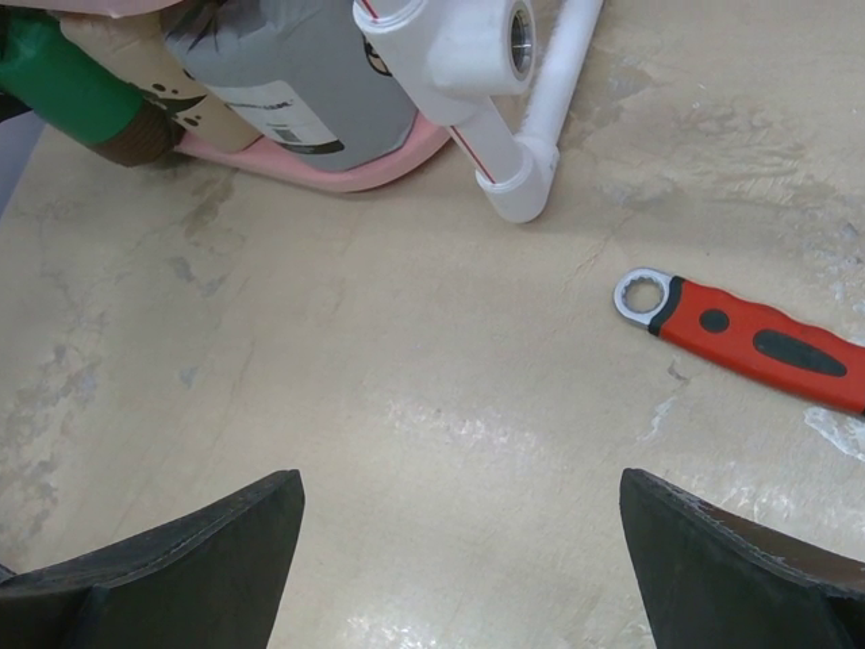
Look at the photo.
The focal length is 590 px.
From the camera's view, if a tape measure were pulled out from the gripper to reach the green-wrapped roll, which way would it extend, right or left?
Left
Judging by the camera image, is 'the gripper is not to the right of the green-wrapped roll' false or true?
False
